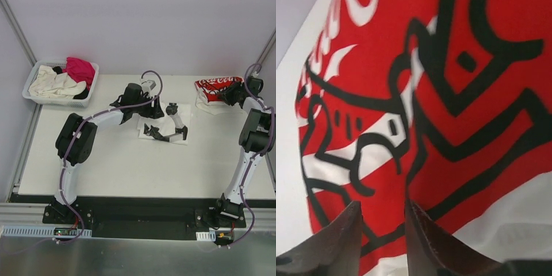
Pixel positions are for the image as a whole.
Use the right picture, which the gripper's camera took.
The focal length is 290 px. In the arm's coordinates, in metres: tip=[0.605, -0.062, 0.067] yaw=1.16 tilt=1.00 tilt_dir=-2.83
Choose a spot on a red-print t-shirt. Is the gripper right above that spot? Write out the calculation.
Red-print t-shirt: at (502, 81)
Spot straight below the gripper: (410, 197)
Gap right in the picture ≈ 0.052 m
Gap up in the picture ≈ 0.060 m
Picture right, in the arm's axes = (cos(yaw), sin(yaw)) = (cos(1.16), sin(1.16)) = (0.399, 0.917)
Picture up, in the arm's axes = (-sin(yaw), cos(yaw)) = (-0.917, 0.399)
Move = gap right × picture right + gap up × picture up = 0.052 × (0.399, 0.917) + 0.060 × (-0.917, 0.399) = (-0.034, 0.072) m
Goal = tip + move = (0.605, -0.062) + (-0.034, 0.072) = (0.571, 0.010) m
Length of the move = √((-0.034)² + 0.072²) = 0.080 m
Lined up (within 0.02 m)? 0.080 ≥ 0.02, so no
